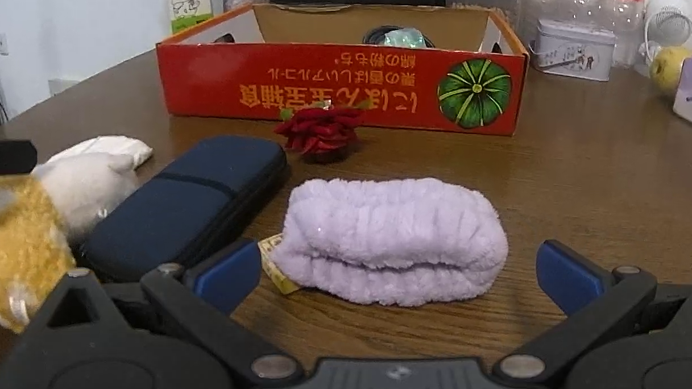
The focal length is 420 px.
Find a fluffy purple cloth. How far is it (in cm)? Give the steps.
Position in the image: (393, 239)
Edge pixels: (278, 244), (507, 241)
Size in the image = √((507 − 278)² + (244 − 241)²) = 229 px
Physical size ≈ 10.1 cm
Depth = focal length × physical size ÷ size in the image = 420 × 10.1 ÷ 229 = 18.5 cm
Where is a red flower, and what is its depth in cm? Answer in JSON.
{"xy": [319, 133], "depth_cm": 28.1}
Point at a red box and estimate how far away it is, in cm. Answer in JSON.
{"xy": [342, 88], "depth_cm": 33.9}
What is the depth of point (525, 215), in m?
0.251
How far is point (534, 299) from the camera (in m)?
0.188
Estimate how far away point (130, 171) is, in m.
0.214
